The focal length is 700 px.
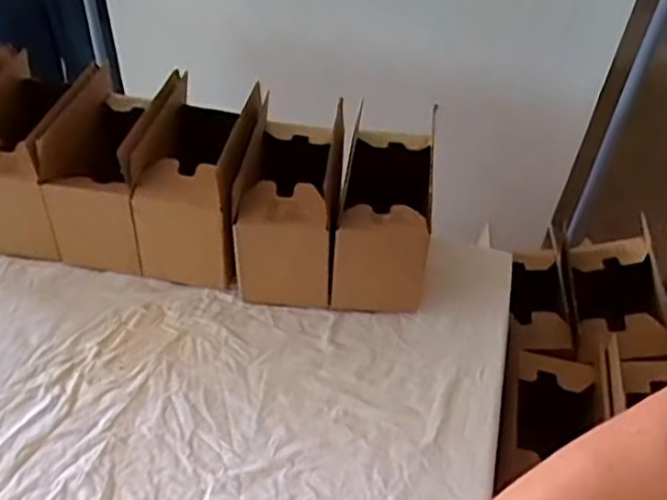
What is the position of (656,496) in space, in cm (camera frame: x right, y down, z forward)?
(15.1, 11.5, 32.9)

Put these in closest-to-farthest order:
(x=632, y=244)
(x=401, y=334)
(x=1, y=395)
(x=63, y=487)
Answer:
1. (x=63, y=487)
2. (x=1, y=395)
3. (x=401, y=334)
4. (x=632, y=244)

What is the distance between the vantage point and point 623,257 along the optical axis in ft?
3.471

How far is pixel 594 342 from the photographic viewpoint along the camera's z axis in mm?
950

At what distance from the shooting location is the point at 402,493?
0.694 m

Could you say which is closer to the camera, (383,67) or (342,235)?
(342,235)

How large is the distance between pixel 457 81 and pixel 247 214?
16.72 inches

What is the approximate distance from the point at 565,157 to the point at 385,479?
2.230 ft

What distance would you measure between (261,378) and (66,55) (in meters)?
1.102

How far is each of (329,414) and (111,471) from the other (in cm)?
22.8

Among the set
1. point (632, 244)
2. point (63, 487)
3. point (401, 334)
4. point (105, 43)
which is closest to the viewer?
point (63, 487)

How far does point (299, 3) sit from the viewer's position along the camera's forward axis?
1105 mm

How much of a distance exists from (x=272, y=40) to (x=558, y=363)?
733mm

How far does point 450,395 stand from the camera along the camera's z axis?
2.576ft

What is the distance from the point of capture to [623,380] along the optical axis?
2.784 ft

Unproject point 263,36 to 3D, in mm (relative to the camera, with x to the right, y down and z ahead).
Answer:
(-126, -382, 1255)

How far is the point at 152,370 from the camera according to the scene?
787mm

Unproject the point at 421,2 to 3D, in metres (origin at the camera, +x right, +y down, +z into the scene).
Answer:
(0.109, -0.307, 0.869)

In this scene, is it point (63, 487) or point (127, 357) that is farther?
point (127, 357)

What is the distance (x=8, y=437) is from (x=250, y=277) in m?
0.306

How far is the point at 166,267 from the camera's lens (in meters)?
0.871

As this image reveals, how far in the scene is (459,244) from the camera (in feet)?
2.974

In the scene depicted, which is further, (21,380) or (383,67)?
(383,67)
